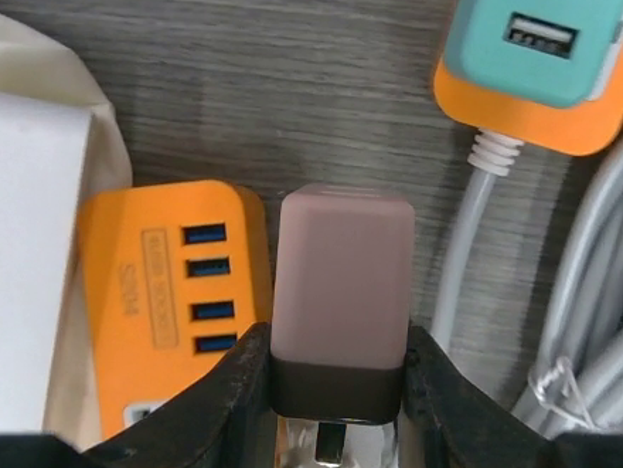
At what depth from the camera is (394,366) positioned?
0.374 ft

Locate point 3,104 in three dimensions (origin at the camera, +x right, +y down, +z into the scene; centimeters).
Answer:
(-7.8, -3.3, 16.0)

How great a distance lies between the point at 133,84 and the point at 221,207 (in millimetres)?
59

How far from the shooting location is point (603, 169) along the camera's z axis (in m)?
0.163

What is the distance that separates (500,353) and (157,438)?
154 millimetres

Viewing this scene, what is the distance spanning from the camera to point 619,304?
167 millimetres

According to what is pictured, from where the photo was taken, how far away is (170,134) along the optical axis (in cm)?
20.4

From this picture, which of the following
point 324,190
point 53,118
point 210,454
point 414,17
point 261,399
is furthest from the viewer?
point 414,17

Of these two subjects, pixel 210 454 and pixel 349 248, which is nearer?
pixel 210 454

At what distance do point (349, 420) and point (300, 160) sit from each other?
0.102 metres

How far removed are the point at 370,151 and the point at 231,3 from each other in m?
0.061

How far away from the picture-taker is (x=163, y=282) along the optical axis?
17.6 centimetres

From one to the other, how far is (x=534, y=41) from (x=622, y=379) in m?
0.102

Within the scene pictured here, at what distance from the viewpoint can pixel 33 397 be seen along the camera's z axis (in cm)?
16.5

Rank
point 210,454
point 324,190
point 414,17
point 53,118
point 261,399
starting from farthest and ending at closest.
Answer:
point 414,17
point 53,118
point 324,190
point 261,399
point 210,454

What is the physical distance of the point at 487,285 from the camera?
0.656ft

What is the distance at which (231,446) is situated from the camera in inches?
3.04

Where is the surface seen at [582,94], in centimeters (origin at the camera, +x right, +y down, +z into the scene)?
(4.9, -2.5, 10.9)

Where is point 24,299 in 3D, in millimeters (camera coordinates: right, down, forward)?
(-74, 17, 162)

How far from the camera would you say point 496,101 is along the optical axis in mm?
152

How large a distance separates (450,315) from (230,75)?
10.1 cm

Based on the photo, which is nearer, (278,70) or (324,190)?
(324,190)
